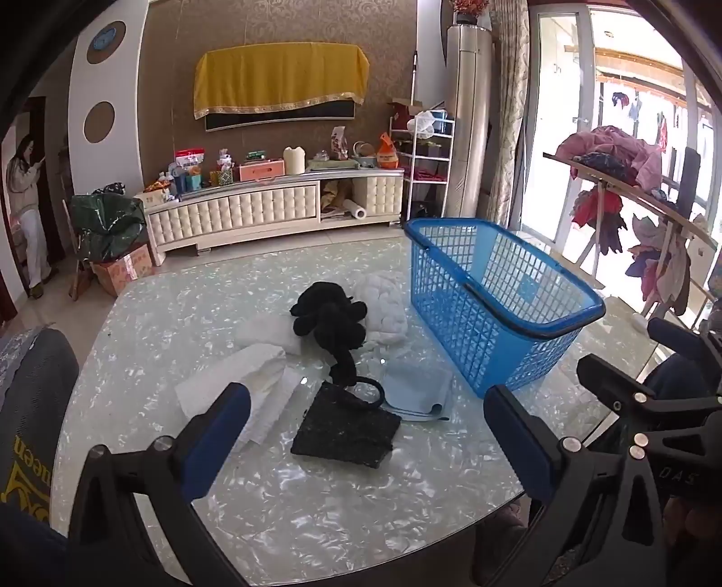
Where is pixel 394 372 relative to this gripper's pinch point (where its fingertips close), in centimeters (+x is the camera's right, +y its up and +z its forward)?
(3.5, -4.7, 19.0)

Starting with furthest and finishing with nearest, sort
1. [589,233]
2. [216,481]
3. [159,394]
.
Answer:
1. [589,233]
2. [159,394]
3. [216,481]

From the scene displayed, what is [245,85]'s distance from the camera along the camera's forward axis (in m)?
1.210

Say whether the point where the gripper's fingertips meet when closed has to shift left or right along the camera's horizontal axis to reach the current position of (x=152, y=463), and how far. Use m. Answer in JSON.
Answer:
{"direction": "left", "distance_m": 0.059}

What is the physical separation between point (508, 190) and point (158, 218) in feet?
8.057

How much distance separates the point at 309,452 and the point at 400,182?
1.821m

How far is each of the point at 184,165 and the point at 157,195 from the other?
0.794 ft

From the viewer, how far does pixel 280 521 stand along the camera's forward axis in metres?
0.174

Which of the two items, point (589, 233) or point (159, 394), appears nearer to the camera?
point (159, 394)

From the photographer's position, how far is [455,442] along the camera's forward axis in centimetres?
24.7

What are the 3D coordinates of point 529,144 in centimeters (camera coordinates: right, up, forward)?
(127.9, 123.0, 160.4)

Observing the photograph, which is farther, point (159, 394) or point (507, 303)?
point (507, 303)

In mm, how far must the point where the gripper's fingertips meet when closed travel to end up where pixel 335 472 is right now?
153

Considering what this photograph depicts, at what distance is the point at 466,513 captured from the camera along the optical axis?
18.2 centimetres

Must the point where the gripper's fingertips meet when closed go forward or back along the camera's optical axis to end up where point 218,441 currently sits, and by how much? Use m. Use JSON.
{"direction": "back", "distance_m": 0.057}

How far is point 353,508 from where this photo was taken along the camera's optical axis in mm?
191

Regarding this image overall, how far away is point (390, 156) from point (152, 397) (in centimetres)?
177.4

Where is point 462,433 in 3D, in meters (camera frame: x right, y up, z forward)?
(0.102, -0.137, 0.255)

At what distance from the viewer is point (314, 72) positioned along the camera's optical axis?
1307 mm

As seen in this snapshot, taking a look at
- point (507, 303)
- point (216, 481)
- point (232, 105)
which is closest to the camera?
point (216, 481)

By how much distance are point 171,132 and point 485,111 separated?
2.203m

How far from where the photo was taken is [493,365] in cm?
25.7

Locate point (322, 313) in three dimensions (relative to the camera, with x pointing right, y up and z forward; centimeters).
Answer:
(-5.2, -1.3, 33.6)

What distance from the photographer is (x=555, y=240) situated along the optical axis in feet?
5.535

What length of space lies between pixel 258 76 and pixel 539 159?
2.089 meters

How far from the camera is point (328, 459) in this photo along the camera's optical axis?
0.230 meters

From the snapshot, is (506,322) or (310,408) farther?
(310,408)
